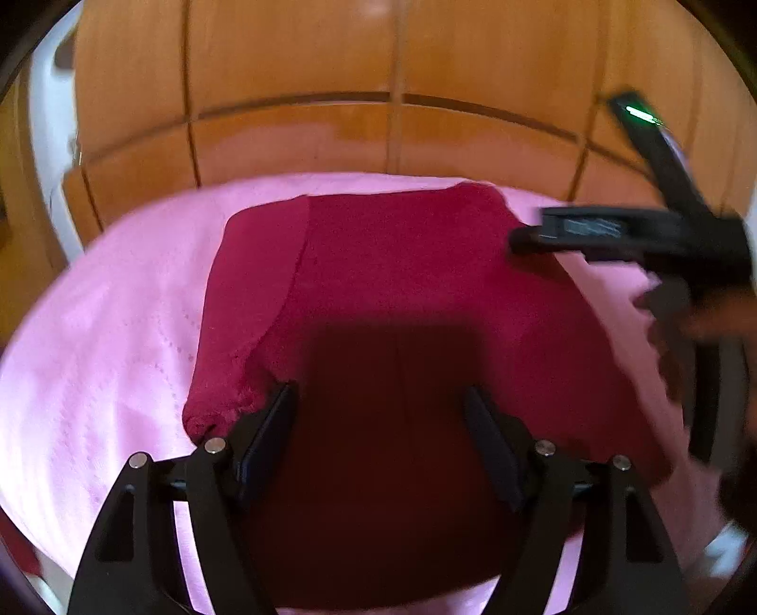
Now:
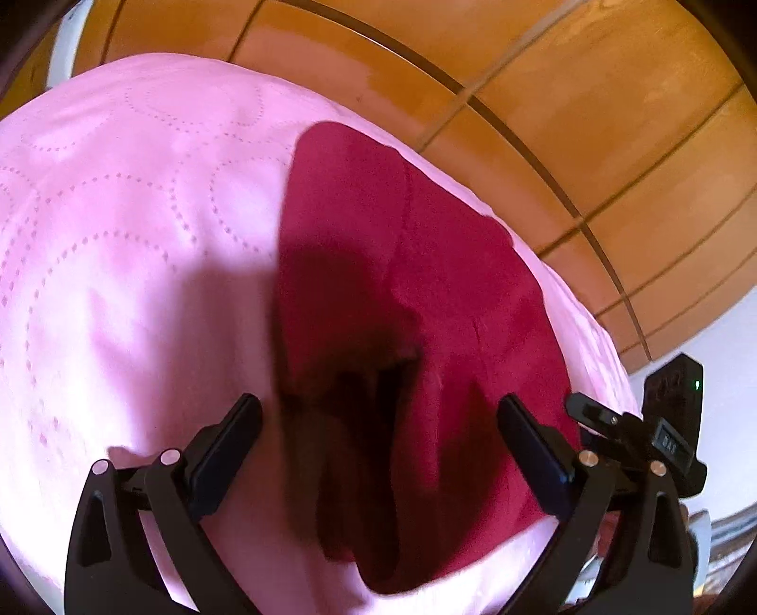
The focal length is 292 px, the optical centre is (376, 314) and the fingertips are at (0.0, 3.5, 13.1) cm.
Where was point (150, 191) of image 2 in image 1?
[146, 323]
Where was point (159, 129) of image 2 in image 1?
[145, 277]
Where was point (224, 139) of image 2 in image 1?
[192, 260]
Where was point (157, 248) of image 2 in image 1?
[151, 362]
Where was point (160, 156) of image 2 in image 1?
[148, 297]
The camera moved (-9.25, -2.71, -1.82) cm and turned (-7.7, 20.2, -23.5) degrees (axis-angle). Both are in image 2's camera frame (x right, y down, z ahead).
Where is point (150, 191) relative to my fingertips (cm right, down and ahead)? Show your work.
Match in image 1: (146, 323)
Lens distortion: too large to triangulate
Depth by eye ≈ 12.4 cm
Right of the camera ≈ -13.6 cm
Down from the camera ≈ -7.3 cm
From the fingertips = (right, down, depth) - fingertips = (-13.6, -7.3, 12.4) - (0.0, 3.5, 13.1) = (-13.6, -10.8, -0.7) cm
Would closing now pinch that exact spot? no
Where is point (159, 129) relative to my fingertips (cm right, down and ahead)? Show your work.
Match in image 1: (145, 277)
Lens distortion: too large to triangulate
Depth by eye ≈ 14.2 cm
Right of the camera ≈ -16.7 cm
Down from the camera ≈ -14.2 cm
From the fingertips = (right, down, depth) - fingertips = (-16.7, -14.2, 14.2) - (0.0, 3.5, 13.1) = (-16.7, -17.7, 1.1) cm
Would closing now pinch that exact spot? no
